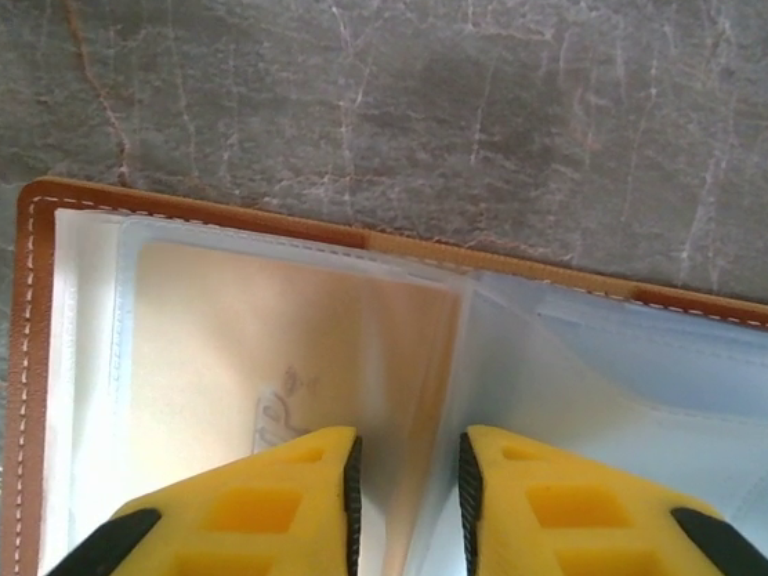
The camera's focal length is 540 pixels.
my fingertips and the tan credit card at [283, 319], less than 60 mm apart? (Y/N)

Y

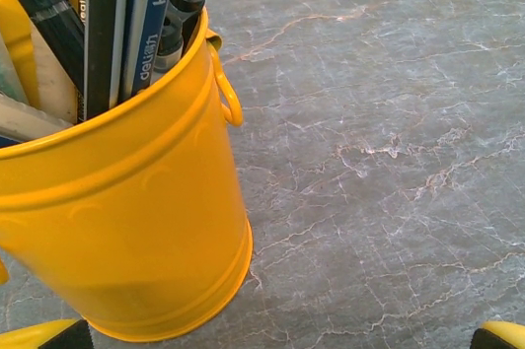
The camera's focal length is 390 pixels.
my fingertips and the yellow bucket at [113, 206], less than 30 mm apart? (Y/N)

N

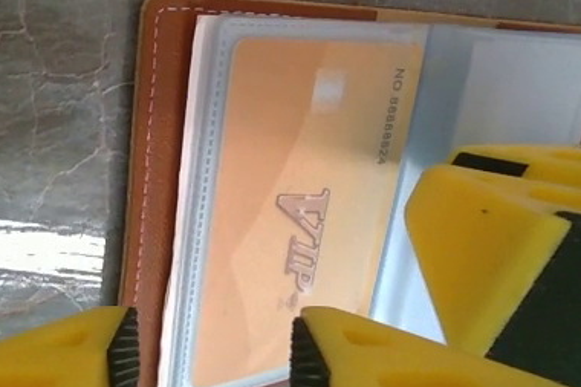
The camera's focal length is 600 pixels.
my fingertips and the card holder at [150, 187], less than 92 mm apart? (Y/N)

Y

